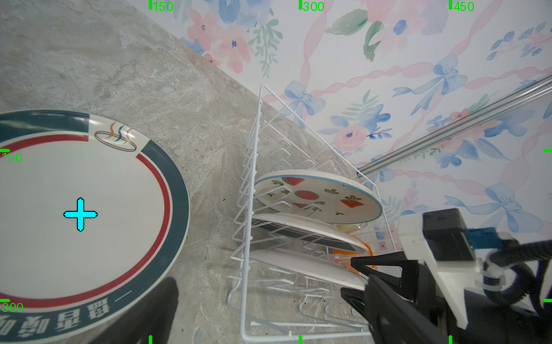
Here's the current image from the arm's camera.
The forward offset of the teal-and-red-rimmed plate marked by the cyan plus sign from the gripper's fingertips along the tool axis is 9.5 centimeters.
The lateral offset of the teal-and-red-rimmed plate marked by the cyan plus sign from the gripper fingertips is 18.6 centimeters left.
